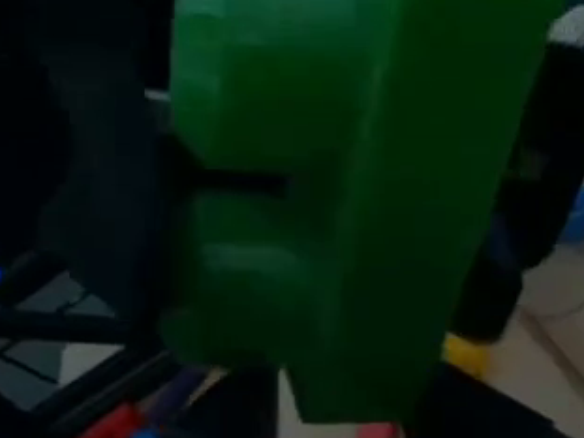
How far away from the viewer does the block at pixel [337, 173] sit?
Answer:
around 8.0 centimeters
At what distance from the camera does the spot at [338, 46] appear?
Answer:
around 7.4 centimeters
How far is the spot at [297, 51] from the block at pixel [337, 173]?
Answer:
around 1.6 centimeters
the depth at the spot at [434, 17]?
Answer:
around 7.0 centimeters
